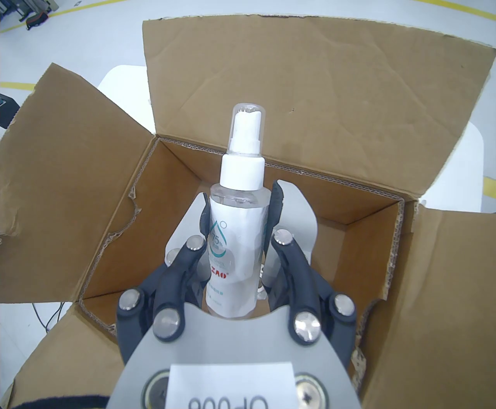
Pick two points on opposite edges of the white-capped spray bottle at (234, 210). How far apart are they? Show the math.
Physical span: about 3.4 cm
Edges: (210, 207), (266, 214)
Span in the image = sqrt((266 - 210)^2 + (214 - 207)^2) = 56 px
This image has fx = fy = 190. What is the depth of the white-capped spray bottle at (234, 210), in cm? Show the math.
Depth = focal length * physical span / span in the image = 190 * 3.4 / 56 = 11.5 cm
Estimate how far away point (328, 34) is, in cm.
13.5
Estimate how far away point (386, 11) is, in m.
1.203
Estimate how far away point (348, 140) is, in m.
0.160
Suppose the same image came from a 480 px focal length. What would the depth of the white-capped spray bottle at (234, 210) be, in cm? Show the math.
Depth = focal length * physical span / span in the image = 480 * 3.4 / 56 = 29.1 cm
